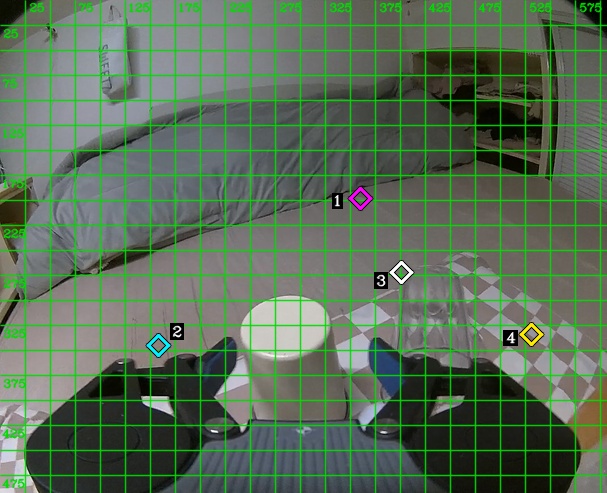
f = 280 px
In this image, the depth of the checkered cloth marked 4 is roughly 24.0 centimeters.
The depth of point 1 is 84.1 centimeters.
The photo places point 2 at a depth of 40.6 centimeters.
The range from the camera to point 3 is 51.0 centimeters.
